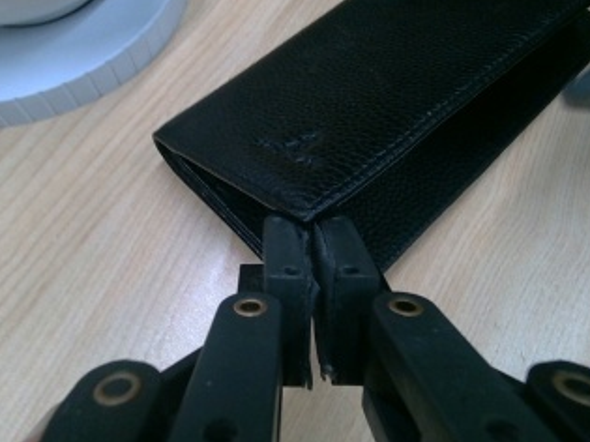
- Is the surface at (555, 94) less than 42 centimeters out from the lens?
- yes
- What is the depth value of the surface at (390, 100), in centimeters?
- 11.8 centimeters
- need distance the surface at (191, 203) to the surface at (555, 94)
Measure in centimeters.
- 16.3 centimeters
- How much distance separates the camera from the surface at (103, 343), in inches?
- 5.4 inches
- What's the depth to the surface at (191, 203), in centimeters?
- 15.9 centimeters
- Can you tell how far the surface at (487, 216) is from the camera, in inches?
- 6.5 inches
